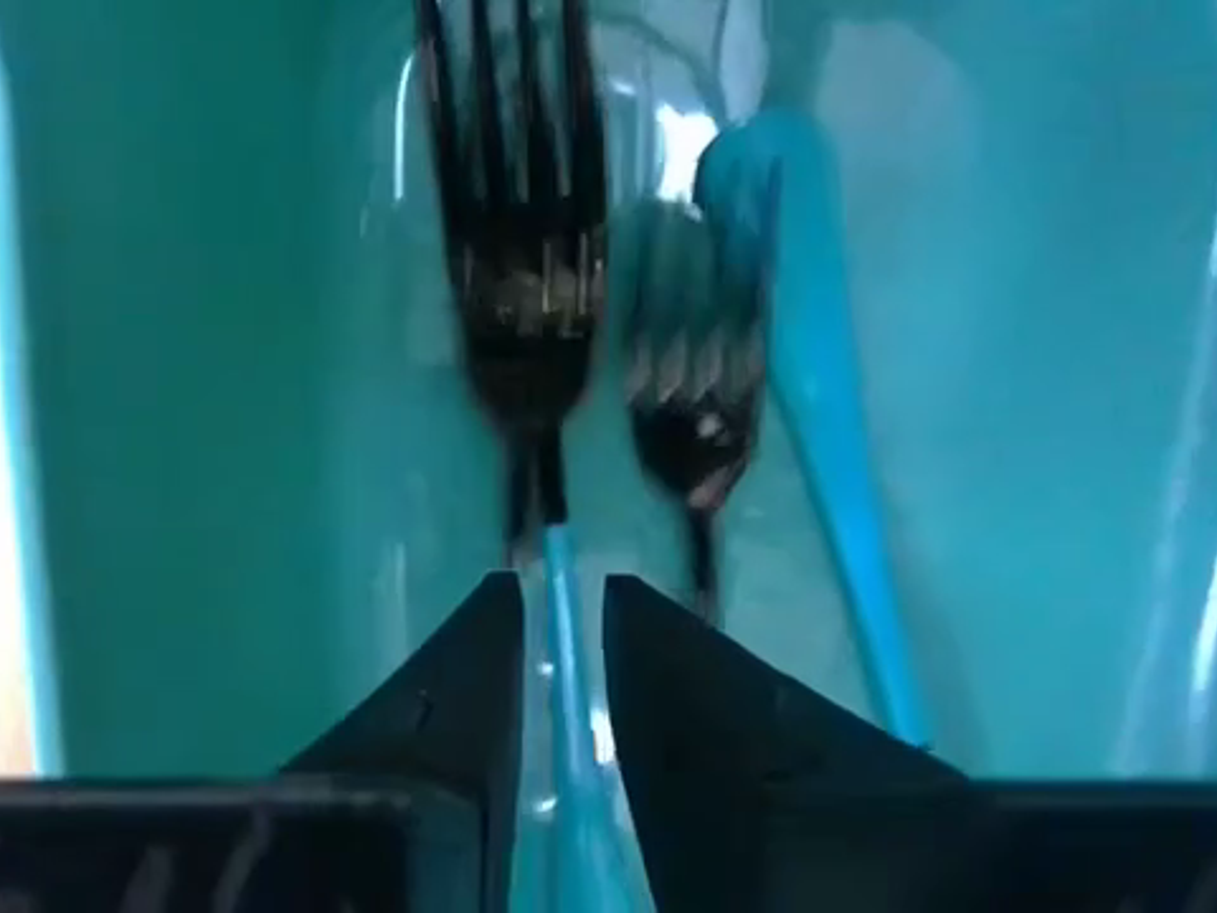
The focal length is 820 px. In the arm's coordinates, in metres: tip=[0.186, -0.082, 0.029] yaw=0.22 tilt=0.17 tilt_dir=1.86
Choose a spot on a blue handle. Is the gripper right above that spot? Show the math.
Blue handle: pixel (556, 582)
Where the gripper would land: (550, 539)
Offset right in the image ~ 0.000 m
Offset up in the image ~ -0.007 m
Image right, in the arm's axes = (cos(yaw), sin(yaw)) = (cos(0.22), sin(0.22)) = (0.976, 0.218)
Image up, in the arm's axes = (-sin(yaw), cos(yaw)) = (-0.218, 0.976)
Move = offset right * image right + offset up * image up = 0.000 * (0.976, 0.218) + (-0.007) * (-0.218, 0.976) = (0.002, -0.007) m
Target = tip + move = (0.186, -0.082) + (0.002, -0.007) = (0.188, -0.089) m
Length of the move = sqrt(0.002**2 + (-0.007)**2) = 0.007 m
Lined up (within 0.02 m)? 0.007 < 0.02, so yes
